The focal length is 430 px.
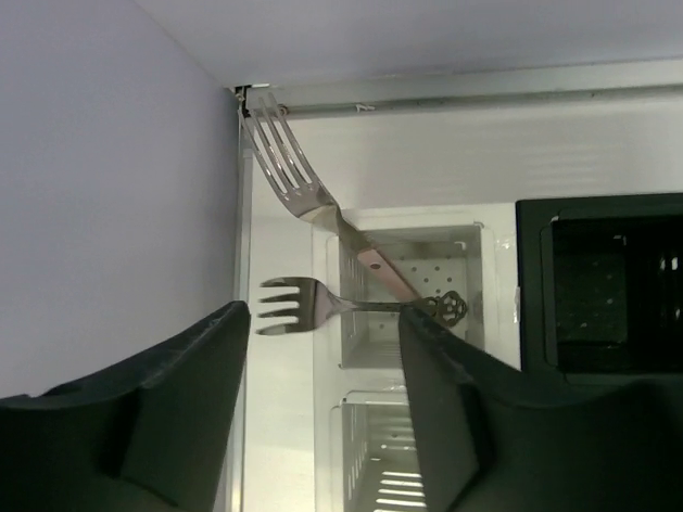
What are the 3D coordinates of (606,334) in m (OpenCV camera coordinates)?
(0.186, 0.055, 0.295)

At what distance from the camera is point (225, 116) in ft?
1.339

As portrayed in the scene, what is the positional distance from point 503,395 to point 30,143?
0.248m

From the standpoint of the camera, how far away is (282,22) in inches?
11.87

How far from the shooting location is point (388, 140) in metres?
0.364

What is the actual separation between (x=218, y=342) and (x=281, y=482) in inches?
12.19

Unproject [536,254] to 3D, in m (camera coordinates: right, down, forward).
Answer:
(0.096, -0.001, 0.208)

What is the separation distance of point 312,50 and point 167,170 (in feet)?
0.483

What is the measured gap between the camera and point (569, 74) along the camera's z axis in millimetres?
340

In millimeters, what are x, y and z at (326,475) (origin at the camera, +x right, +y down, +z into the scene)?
(-8, 119, 226)

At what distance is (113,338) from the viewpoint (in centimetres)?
26.9

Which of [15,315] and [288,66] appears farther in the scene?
[288,66]

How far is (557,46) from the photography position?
316 millimetres

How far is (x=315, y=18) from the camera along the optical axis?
0.296m

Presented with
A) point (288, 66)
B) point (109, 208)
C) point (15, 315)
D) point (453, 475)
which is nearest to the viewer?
point (453, 475)

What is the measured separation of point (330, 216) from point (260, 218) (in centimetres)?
18.5

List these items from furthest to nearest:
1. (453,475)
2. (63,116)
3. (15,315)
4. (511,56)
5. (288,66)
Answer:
(288,66) → (511,56) → (63,116) → (15,315) → (453,475)

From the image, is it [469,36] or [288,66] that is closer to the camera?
[469,36]

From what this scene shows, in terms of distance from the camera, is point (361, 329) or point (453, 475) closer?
point (453, 475)

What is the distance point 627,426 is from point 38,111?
0.272m

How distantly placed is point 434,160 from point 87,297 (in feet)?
0.895

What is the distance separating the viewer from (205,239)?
1.235 ft

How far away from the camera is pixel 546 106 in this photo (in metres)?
0.340
